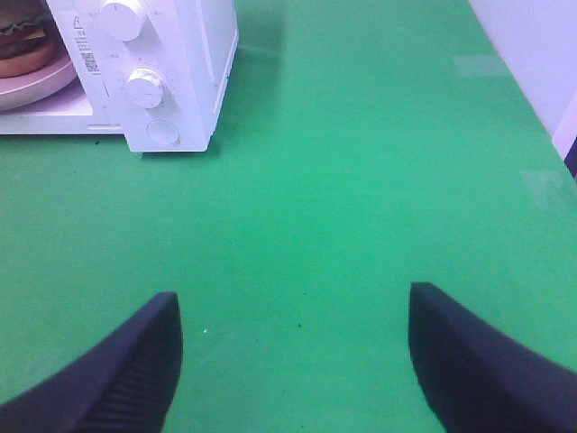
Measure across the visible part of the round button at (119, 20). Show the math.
Real span ~ 4.0 cm
Edge pixels: (99, 20), (145, 20)
Apparent span = 145 - 99 = 46 px
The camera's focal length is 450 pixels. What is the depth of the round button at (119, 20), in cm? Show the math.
Distance from the camera = focal length * real span / apparent span = 450 * 4.0 / 46 = 39.1 cm
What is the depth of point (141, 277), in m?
0.43
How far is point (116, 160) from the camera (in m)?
0.55
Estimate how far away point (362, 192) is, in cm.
49.7
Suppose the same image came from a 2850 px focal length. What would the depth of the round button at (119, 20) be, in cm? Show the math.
Distance from the camera = focal length * real span / apparent span = 2850 * 4.0 / 46 = 247.8 cm
